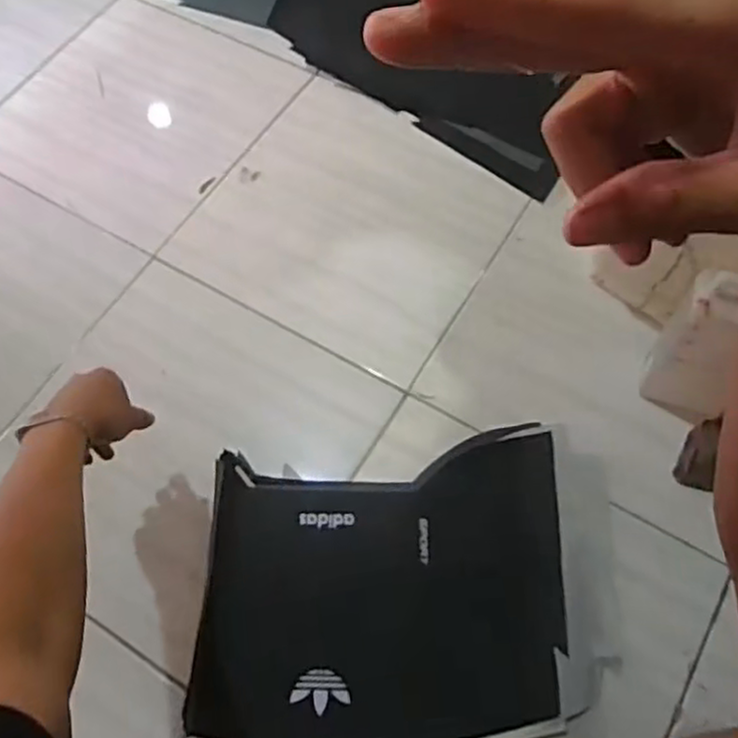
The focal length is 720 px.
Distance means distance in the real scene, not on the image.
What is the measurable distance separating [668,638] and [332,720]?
13.14 inches

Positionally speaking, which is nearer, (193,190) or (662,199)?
(662,199)

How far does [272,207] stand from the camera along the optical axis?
99.9 cm

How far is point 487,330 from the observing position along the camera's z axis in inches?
35.16

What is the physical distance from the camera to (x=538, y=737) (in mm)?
685

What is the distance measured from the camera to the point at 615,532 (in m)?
0.78

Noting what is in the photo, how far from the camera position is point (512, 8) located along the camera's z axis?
16.7cm

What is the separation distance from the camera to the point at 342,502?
788 mm

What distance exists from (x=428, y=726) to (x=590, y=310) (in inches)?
19.75

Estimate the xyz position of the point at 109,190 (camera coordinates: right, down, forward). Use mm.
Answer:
(-364, -250, 1003)

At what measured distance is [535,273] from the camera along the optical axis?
911mm

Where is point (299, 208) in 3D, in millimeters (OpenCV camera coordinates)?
(-97, -223, 998)

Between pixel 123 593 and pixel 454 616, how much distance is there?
360mm

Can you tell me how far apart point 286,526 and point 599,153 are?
625mm

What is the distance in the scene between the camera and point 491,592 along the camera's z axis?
0.74 metres

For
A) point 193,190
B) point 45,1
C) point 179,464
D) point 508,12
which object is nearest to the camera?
point 508,12

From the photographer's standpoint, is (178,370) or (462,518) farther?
(178,370)

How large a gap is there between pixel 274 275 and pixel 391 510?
1.177 feet

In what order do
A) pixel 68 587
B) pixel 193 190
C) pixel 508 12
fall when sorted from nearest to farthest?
1. pixel 508 12
2. pixel 68 587
3. pixel 193 190

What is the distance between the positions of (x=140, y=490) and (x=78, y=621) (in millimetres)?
408

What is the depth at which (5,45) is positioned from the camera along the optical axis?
46.65 inches

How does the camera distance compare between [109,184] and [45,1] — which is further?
[45,1]

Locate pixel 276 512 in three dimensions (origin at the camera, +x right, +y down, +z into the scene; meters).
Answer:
(-0.099, 0.155, 0.779)
